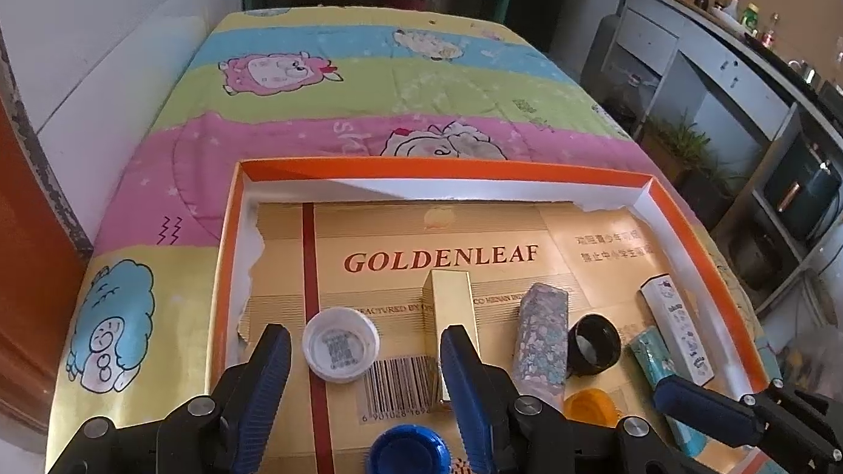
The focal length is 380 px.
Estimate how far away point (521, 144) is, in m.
0.288
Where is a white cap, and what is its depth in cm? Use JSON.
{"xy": [339, 341], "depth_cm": 14.9}
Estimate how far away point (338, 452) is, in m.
0.127
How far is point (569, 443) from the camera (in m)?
0.062
